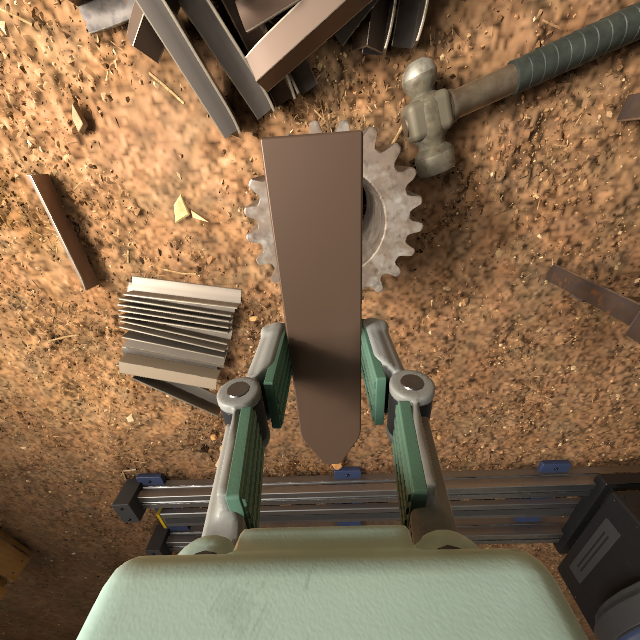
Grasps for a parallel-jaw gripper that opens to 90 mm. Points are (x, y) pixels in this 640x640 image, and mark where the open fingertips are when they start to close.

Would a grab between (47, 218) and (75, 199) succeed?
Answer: Yes

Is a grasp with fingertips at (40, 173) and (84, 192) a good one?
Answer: No

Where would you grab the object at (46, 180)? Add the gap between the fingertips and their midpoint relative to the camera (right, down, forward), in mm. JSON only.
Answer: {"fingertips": [[42, 205], [83, 222]], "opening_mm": 51, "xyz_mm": [-340, -140, 388]}

